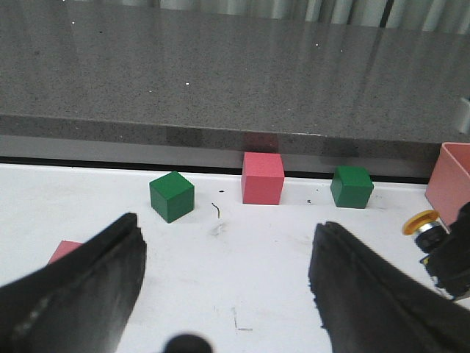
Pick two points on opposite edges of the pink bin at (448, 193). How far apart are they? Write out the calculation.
Real size ≈ 12.9 cm
Opposite edges: (447, 143), (447, 225)
Apparent size = 225 − 143 = 82 px
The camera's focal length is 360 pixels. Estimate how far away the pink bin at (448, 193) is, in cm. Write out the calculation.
Distance from the camera = focal length × real size ÷ apparent size = 360 × 12.9 ÷ 82 = 56.6 cm
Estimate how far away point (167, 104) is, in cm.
62.6
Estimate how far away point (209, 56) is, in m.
0.810
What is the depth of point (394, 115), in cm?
65.7
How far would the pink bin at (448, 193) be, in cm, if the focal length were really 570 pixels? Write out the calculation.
Distance from the camera = focal length × real size ÷ apparent size = 570 × 12.9 ÷ 82 = 89.7 cm
